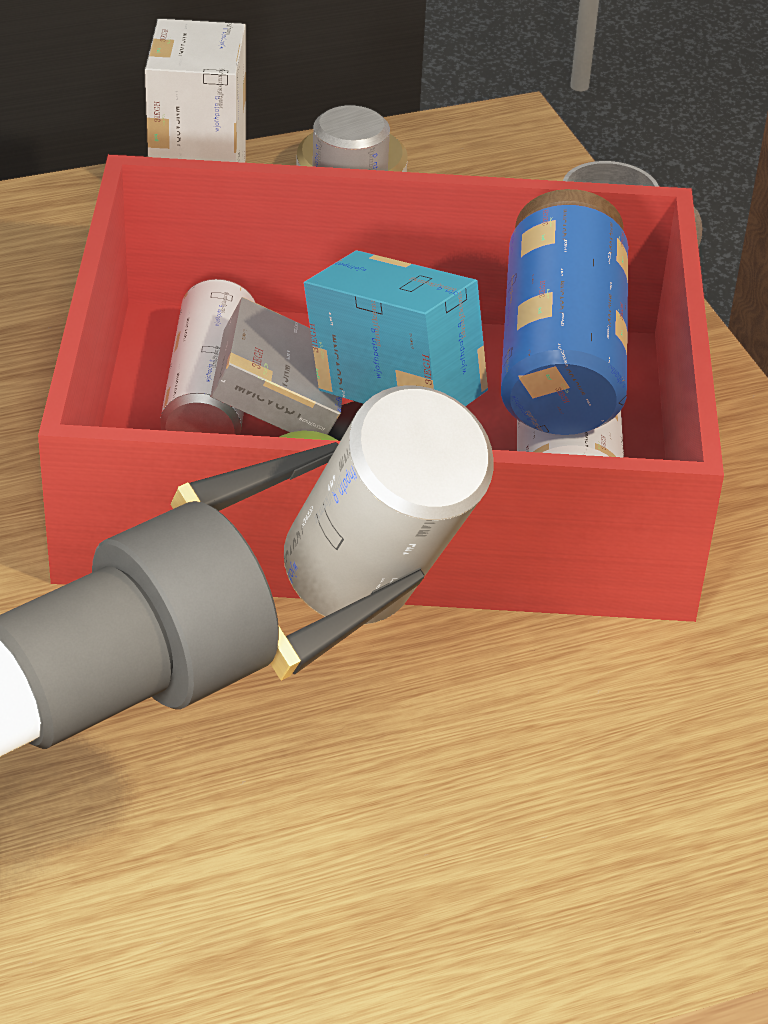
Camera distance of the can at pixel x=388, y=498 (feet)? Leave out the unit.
3.1

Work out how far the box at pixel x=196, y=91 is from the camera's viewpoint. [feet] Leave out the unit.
5.2

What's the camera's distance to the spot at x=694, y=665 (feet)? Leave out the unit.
4.3

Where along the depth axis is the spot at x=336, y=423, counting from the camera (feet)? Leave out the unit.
4.8

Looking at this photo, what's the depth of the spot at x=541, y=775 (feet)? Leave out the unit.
4.1

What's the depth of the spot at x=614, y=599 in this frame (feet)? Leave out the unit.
4.4

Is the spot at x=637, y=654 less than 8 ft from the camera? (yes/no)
yes

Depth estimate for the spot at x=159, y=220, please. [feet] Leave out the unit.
5.0

